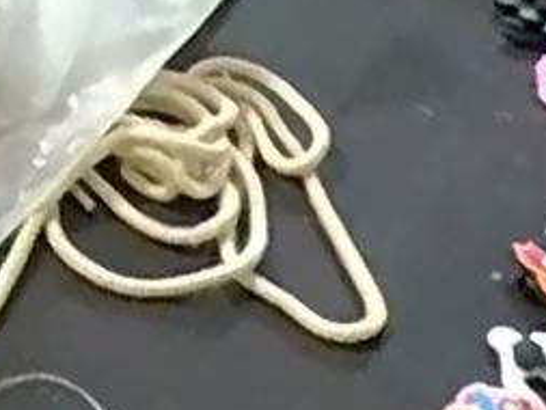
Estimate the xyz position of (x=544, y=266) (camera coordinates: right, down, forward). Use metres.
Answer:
(0.100, 0.023, 0.492)

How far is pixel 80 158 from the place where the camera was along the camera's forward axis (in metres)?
0.487

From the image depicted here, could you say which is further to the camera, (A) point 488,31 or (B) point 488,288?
(A) point 488,31

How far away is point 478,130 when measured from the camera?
569mm

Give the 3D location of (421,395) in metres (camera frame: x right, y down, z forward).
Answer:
(0.050, 0.065, 0.450)

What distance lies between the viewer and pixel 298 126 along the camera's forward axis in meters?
0.526

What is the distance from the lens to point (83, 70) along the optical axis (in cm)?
50.6

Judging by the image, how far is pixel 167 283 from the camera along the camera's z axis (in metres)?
0.464

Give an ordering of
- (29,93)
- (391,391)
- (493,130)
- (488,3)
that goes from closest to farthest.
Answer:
(391,391)
(29,93)
(493,130)
(488,3)

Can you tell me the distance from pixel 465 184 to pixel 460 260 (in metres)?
0.048

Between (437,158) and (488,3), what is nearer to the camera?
(437,158)

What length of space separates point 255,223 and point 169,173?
0.038 metres

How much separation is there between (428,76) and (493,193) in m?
0.083

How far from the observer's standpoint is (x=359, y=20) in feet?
2.018

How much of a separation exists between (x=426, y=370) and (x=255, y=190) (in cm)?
9.8

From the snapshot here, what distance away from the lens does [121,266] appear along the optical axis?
46.7 cm

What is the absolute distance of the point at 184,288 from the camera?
1.527 feet

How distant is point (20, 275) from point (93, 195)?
0.047m

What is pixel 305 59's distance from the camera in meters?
0.584

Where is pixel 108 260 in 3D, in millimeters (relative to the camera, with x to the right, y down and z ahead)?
(-60, 20, 467)

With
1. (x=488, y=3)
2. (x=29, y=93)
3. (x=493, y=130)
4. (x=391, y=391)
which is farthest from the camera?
(x=488, y=3)

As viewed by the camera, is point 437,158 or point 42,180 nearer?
point 42,180

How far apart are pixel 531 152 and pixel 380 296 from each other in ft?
0.392
